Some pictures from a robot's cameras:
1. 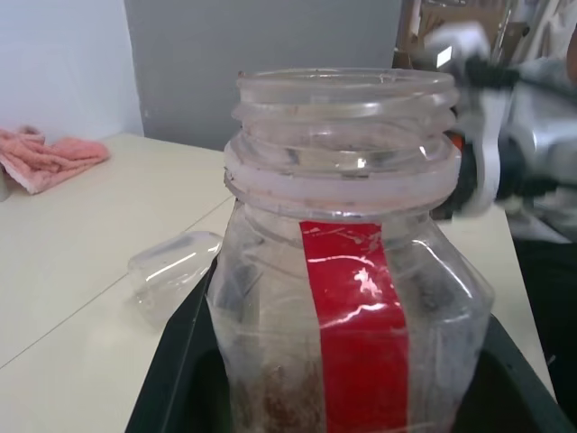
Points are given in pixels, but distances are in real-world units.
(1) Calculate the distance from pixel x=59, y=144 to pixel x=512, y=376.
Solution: 723 mm
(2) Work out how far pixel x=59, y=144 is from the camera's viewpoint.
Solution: It's roughly 614 mm from the lens.
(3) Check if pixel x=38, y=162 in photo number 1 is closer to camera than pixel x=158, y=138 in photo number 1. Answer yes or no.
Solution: yes
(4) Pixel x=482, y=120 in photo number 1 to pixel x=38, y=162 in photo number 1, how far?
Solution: Around 590 mm, point to point.
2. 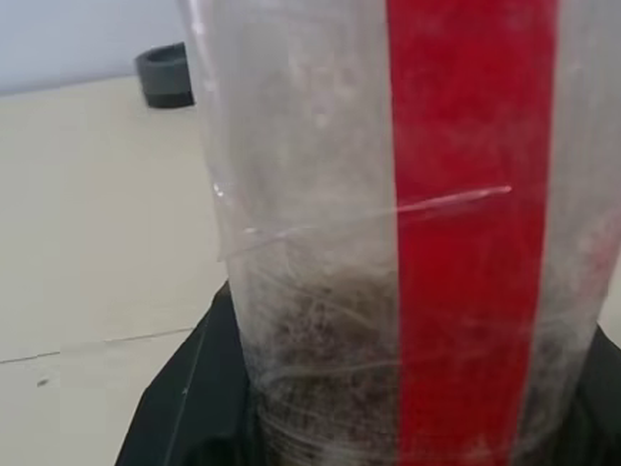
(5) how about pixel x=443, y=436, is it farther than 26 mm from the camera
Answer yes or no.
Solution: yes
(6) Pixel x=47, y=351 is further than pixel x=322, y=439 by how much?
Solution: Close to 145 mm.
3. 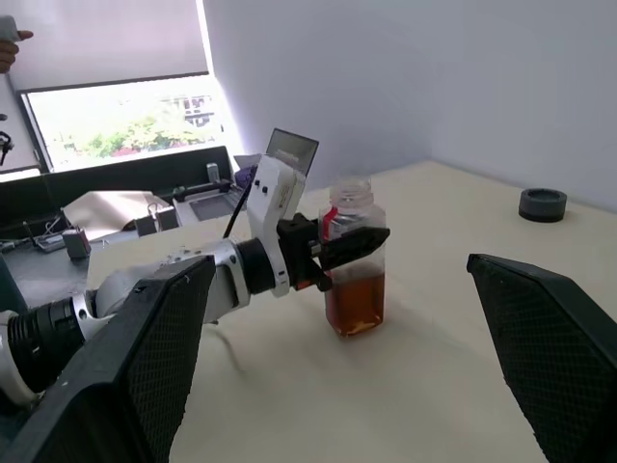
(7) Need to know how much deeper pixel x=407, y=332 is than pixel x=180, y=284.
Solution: by 291 mm
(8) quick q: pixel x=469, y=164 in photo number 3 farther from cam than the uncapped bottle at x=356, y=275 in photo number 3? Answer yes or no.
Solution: yes
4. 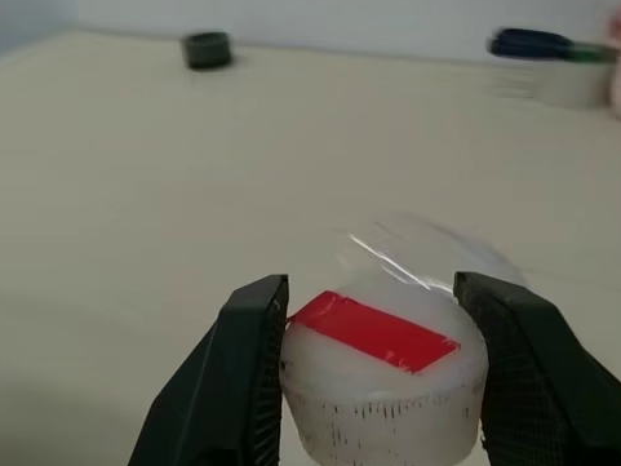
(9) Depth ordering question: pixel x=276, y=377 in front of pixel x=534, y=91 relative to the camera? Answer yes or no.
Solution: yes
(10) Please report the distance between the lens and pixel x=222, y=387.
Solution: I'd say 64 mm.
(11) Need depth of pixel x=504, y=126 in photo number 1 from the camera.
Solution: It's 219 mm away.
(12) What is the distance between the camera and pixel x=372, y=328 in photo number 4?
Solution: 84 mm.
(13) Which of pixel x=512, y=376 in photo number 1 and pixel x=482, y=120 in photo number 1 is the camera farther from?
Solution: Pixel x=482, y=120 in photo number 1, by depth.
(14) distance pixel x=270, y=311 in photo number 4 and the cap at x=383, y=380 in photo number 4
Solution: I'd say 20 mm.
